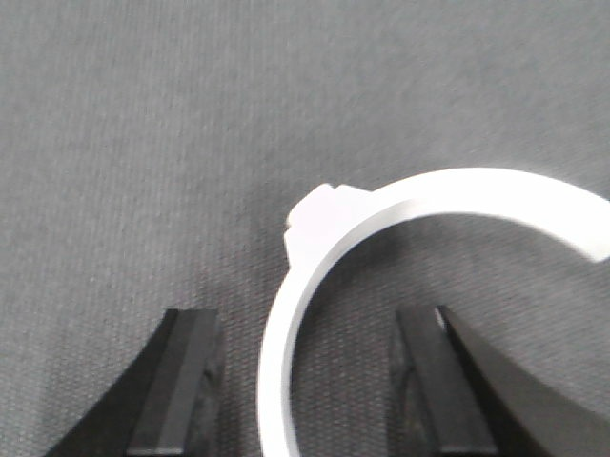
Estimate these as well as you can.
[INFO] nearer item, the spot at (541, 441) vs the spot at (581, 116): The spot at (541, 441).
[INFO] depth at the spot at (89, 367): 14.5 centimetres.
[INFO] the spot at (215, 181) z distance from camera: 16.4 centimetres.
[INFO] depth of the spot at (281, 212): 15.8 centimetres.
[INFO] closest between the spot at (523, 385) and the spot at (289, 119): The spot at (523, 385).
